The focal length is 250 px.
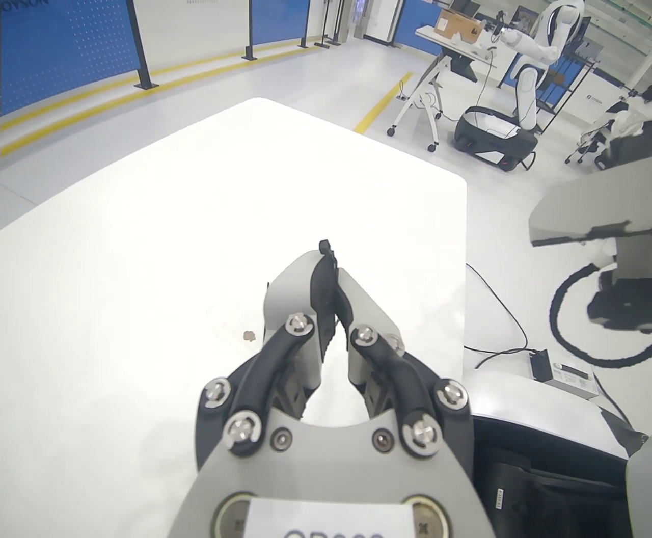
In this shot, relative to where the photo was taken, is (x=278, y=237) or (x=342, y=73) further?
(x=342, y=73)

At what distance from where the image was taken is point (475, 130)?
6.700 ft

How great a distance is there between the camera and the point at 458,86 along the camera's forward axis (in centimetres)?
380.4

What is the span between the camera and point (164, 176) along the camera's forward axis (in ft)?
1.257

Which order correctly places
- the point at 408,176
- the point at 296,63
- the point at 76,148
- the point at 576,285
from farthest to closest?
the point at 296,63 > the point at 576,285 > the point at 76,148 > the point at 408,176

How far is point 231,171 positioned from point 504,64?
6.020 meters

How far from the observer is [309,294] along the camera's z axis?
10.3 centimetres

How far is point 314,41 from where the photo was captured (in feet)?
12.031

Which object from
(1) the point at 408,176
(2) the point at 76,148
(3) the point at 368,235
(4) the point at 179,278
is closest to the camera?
(4) the point at 179,278

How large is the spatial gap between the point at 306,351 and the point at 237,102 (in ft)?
8.193

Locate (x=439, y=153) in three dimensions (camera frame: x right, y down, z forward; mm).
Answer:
(963, -1037, 2155)

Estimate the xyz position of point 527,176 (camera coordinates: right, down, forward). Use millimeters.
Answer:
(1868, -891, 2236)

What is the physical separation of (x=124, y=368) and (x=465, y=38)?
2702 mm

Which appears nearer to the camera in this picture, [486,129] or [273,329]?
[273,329]

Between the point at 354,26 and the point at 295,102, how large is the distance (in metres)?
4.081

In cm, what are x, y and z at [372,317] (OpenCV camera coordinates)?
(1.6, 2.0, 9.9)

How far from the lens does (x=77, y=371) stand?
20.9 centimetres

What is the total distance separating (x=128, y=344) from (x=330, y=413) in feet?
0.697

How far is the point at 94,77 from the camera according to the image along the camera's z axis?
1.497m

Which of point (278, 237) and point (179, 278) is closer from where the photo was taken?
point (179, 278)

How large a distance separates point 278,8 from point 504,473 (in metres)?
4.242

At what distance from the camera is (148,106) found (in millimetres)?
1683

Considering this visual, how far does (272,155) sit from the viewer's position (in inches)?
18.93
